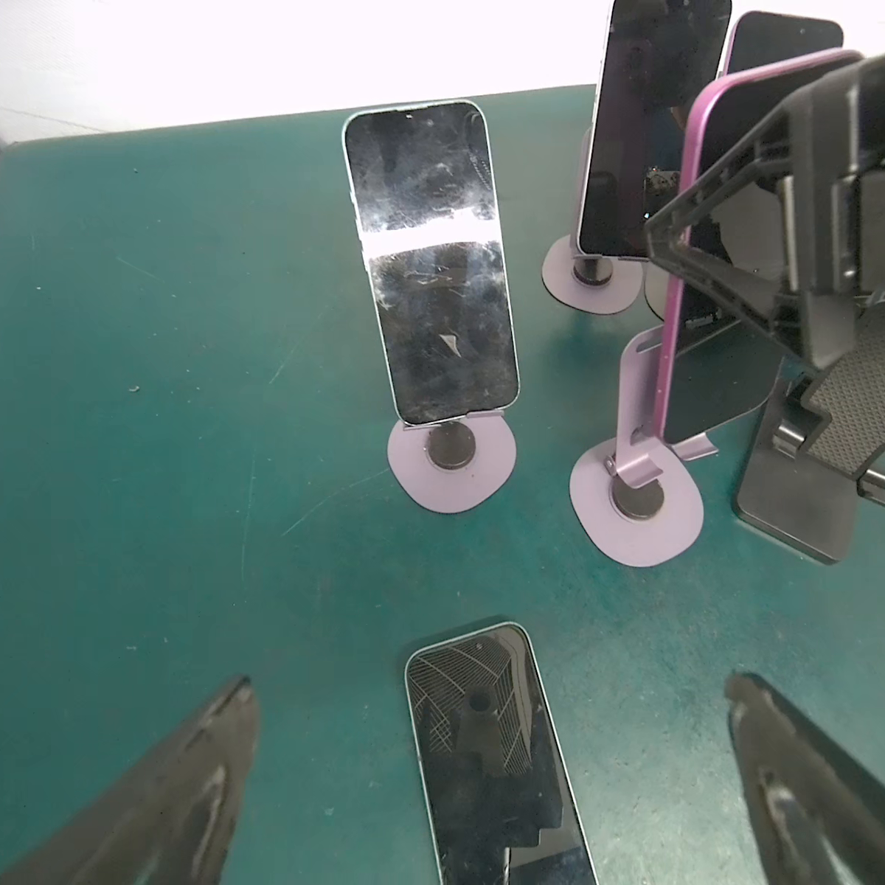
Question: Which side of centre, left or right, is the only one the pink-edged phone near (675, 321) is present in? Answer in JSON.
Answer: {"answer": "right"}

Question: Looking at a see-through print of this image from the printed side, is the flat phone near (496, 766) to the left or right of the pink-edged phone near (675, 321)? Answer in JSON.
Answer: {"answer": "left"}

Question: Does the part of the empty black stand near (863, 429) lie within pixel columns 0 to width / 2? Answer in JSON.
Answer: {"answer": "no"}

Question: Which side of the photo is the empty black stand near (863, 429) not on, right or left? Answer in JSON.
Answer: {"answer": "left"}

